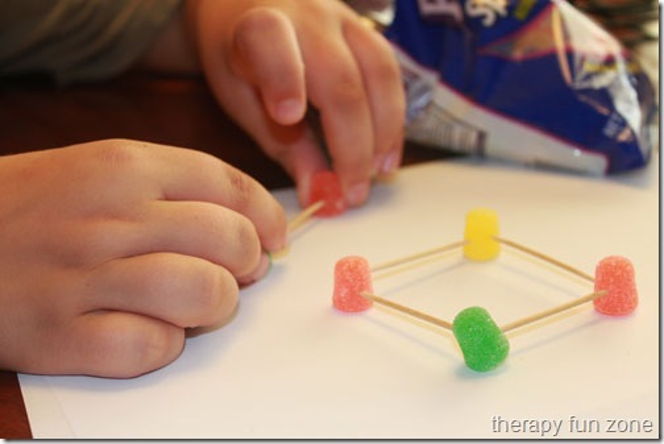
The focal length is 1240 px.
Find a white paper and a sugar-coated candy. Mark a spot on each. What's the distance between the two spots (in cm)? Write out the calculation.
White paper: at (405, 355), depth ≈ 37.4 cm
Sugar-coated candy: at (480, 339), depth ≈ 36.3 cm
Gap in the image plane ≈ 2.2 cm
Depth gap = 37.4 - 36.3 = 1.1 cm
Distance = sqrt(gap in the image plane^2 + depth gap^2) = sqrt(2.2^2 + 1.1^2) = 2.5 cm
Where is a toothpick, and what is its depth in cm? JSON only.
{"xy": [552, 311], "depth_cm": 38.6}
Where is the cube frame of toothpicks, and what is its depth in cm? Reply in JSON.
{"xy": [477, 319], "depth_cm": 36.9}
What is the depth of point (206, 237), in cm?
38.0
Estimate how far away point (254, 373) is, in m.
0.368
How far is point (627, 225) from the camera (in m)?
0.452
